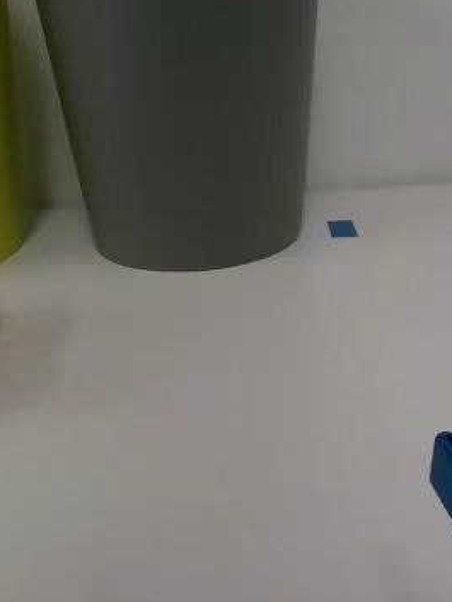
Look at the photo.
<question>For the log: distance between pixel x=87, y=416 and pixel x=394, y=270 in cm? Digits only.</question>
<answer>22.4</answer>
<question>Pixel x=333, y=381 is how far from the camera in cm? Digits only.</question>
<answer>31.4</answer>
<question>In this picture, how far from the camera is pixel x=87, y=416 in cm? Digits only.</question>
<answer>29.6</answer>
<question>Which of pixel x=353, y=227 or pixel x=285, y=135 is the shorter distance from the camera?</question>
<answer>pixel x=285, y=135</answer>
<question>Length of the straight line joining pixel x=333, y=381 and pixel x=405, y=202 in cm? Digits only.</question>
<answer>28.7</answer>
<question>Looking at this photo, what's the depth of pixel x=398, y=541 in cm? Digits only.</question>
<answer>22.4</answer>
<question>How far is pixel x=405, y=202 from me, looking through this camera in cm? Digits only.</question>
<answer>55.6</answer>
